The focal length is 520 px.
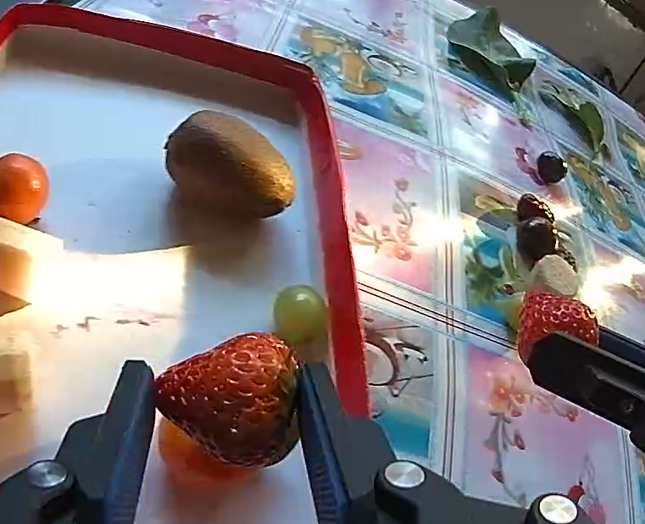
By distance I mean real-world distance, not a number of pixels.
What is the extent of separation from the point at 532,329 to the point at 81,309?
0.544 feet

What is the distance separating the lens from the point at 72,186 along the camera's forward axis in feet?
0.711

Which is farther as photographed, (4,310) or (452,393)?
(452,393)

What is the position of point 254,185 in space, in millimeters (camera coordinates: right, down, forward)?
(-29, -33, 224)

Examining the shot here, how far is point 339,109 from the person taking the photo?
35.3cm

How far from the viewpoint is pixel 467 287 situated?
0.291m

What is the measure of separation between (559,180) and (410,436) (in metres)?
0.289

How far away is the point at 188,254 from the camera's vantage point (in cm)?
22.2

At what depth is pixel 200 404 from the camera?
107 millimetres

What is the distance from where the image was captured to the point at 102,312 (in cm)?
18.7

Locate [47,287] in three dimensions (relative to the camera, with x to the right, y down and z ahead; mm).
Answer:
(-106, 11, 183)

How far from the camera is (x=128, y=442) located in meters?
0.088

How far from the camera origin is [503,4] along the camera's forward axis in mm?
1230

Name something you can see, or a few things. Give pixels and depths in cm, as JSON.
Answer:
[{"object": "green grape", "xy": [300, 313], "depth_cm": 20.6}, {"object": "big strawberry", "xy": [230, 410], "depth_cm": 10.6}, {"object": "brown kiwi", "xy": [230, 175], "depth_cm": 21.9}, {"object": "small orange fruit", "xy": [9, 186], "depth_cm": 17.3}, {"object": "red tray", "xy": [338, 211], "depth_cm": 24.3}]

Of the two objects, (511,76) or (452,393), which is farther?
(511,76)

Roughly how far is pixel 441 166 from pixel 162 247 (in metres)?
0.215

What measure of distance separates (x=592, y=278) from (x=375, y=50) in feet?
0.875

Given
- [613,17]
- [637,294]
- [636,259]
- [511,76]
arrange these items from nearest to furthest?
1. [637,294]
2. [636,259]
3. [511,76]
4. [613,17]
